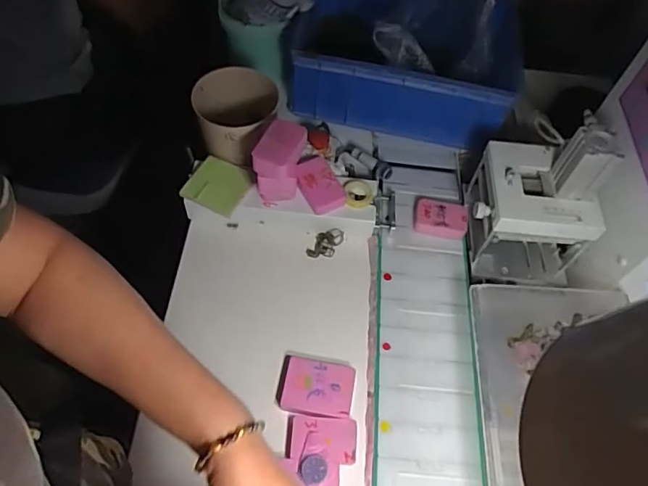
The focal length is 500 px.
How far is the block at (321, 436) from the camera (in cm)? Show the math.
Endpoints: (286, 437), (356, 442)
True size: about 7.5 cm
Size in the image = sqrt((356 - 286)^2 + (442 - 437)^2) = 70 px
Depth = focal length * true size / size in the image = 500 * 7.5 / 70 = 53.6 cm
